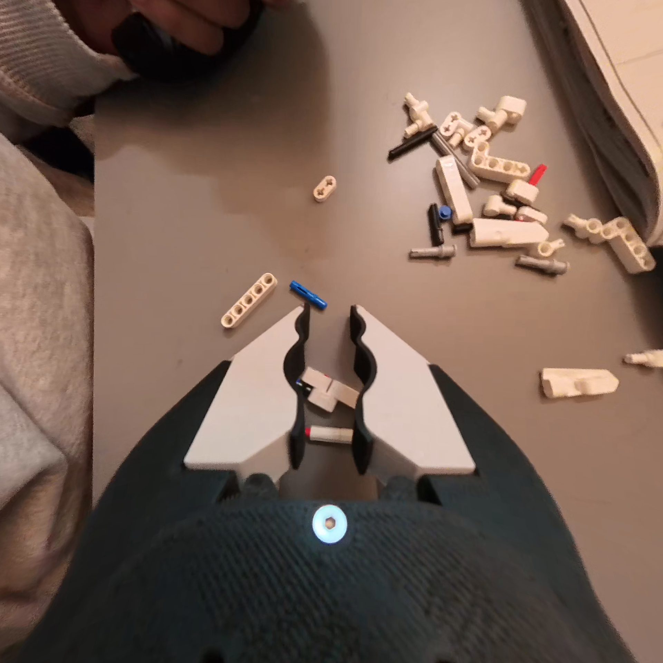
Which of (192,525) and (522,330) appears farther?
(522,330)

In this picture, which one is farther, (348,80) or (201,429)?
(348,80)

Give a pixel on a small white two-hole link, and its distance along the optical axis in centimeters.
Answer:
[325,188], 16.1 centimeters

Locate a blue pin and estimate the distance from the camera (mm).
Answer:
[307,295], 158 mm

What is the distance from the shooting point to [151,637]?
38 mm

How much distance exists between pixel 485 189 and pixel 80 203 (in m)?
0.294

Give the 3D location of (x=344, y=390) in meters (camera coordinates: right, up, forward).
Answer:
(0.007, -0.032, 0.150)

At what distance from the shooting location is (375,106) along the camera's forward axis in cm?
16.8

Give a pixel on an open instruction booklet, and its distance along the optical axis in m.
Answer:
(609, 71), 0.141 m

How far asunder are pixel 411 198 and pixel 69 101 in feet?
0.738

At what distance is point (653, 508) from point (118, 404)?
11.58 inches

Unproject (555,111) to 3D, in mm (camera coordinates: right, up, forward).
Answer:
(130, 127, 161)

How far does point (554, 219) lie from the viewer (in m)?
0.157

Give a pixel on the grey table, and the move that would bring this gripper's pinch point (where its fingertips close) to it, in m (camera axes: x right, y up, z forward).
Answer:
[201,151], offset (-0.080, 0.097, 0.019)

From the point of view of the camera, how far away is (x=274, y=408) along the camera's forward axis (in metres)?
0.077

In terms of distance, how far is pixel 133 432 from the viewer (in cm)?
16.1

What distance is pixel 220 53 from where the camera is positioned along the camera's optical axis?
0.165m

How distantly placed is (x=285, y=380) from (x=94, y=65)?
20.4 centimetres

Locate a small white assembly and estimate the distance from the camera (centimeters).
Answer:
(328, 391), 15.1 centimeters

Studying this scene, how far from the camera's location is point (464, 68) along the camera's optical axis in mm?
166

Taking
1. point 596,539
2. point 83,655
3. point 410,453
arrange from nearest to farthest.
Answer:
1. point 83,655
2. point 410,453
3. point 596,539

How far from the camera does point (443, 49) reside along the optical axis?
0.550 ft

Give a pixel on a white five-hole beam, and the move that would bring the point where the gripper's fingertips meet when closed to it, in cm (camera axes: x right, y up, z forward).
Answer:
(248, 305), offset (-4.6, 0.0, 0.3)
